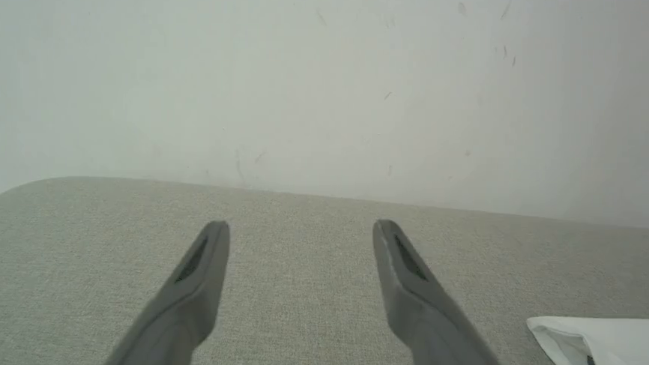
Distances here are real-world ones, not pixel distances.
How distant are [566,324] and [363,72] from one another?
1.354 ft

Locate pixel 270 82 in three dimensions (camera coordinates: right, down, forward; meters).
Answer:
(-0.084, -0.157, 0.571)

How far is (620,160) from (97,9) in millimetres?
877

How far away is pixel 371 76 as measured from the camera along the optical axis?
1.855 feet

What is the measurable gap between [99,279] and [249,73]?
1.212 feet

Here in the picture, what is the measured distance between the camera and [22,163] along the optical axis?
64.6 centimetres

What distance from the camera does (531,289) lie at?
335 millimetres

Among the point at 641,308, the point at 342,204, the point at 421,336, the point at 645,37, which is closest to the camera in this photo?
the point at 421,336

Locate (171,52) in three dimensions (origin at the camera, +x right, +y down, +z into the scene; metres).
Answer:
(-0.234, -0.199, 0.551)

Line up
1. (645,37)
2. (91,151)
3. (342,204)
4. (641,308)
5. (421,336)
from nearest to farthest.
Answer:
(421,336) < (641,308) < (342,204) < (645,37) < (91,151)

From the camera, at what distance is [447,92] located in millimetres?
577

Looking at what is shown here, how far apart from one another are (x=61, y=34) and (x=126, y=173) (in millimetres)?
243

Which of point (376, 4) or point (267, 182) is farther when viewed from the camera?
point (267, 182)

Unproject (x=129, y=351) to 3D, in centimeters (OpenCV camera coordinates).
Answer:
(-3.3, 2.9, 6.2)

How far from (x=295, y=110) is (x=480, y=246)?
34.4 cm

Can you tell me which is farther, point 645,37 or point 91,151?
point 91,151

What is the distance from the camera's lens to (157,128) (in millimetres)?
611

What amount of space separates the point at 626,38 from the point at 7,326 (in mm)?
800

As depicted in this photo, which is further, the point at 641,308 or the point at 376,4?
the point at 376,4

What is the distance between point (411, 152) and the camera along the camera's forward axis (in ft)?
2.052

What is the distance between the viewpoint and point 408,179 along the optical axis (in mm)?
650

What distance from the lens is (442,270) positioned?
1.128 ft

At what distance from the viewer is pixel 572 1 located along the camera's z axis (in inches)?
20.21
